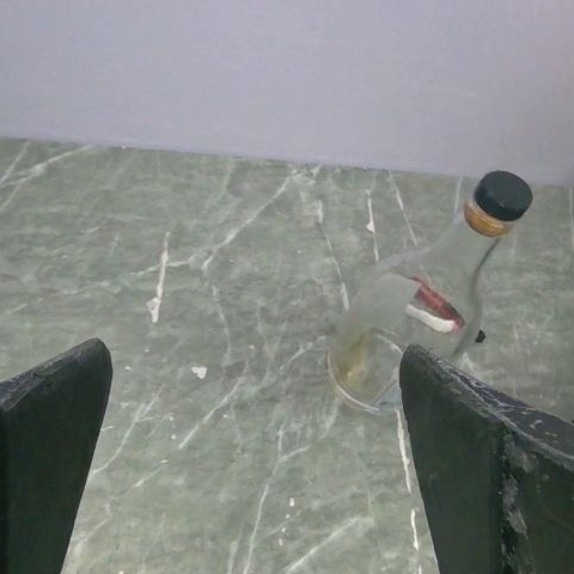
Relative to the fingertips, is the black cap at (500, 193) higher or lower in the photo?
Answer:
The black cap at (500, 193) is higher in the photo.
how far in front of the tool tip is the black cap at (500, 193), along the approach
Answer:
About 13.0 centimetres.
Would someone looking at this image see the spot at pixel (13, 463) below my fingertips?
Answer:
Yes.
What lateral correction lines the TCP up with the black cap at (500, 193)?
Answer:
From here, 12.3 centimetres to the right.
